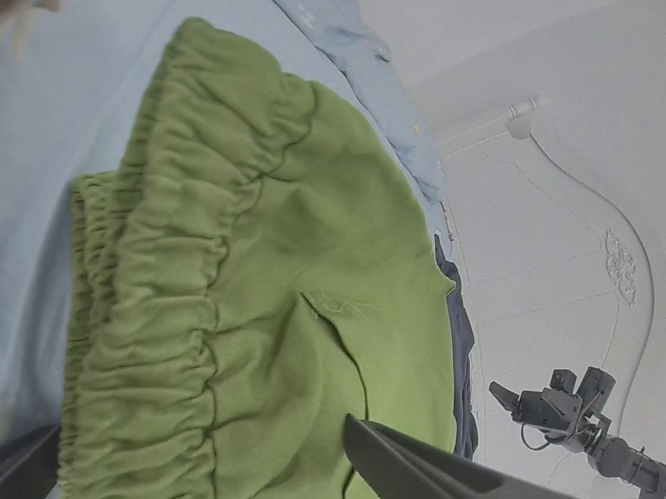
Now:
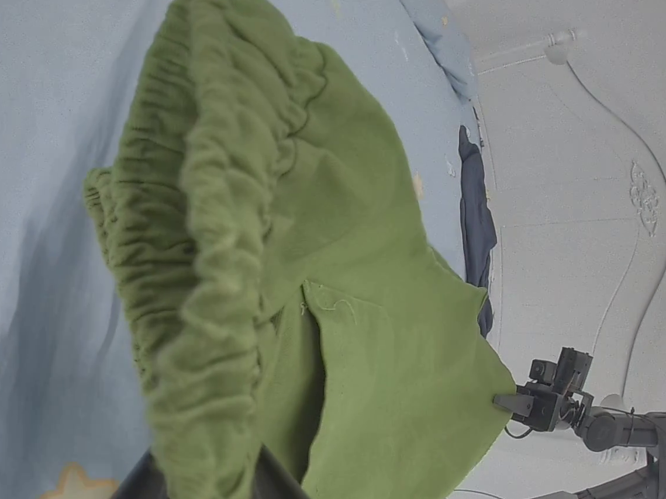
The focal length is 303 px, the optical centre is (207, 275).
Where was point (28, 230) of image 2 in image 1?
moved
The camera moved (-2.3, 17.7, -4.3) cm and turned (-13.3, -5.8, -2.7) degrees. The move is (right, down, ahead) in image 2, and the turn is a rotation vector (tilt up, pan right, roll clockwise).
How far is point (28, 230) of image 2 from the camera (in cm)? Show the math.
In image 1: it moved, so can't triangulate
Depth by eye ≈ 9.0 cm
